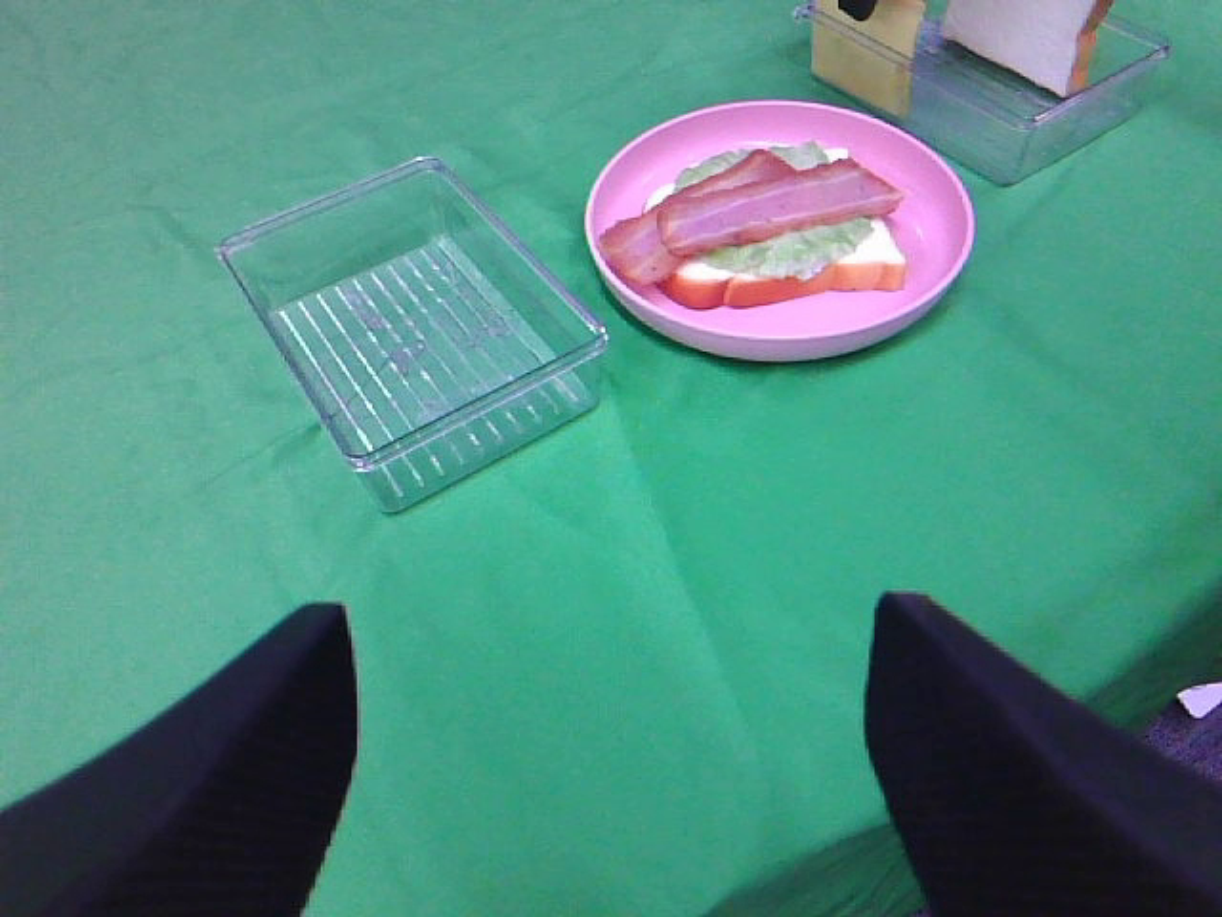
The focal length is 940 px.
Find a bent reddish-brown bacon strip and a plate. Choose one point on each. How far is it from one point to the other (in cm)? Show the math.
Bent reddish-brown bacon strip: at (833, 191), depth ~ 52.6 cm
Plate: at (821, 325), depth ~ 49.9 cm
Difference in the image plane ~ 7.8 cm
Depth difference = 52.6 - 49.9 = 2.7 cm
Straight-line distance = sqrt(difference in the image plane**2 + depth difference**2) = sqrt(7.8**2 + 2.7**2) = 8.3 cm
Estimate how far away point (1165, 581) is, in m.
0.406
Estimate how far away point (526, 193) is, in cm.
59.9
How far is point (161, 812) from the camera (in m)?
0.073
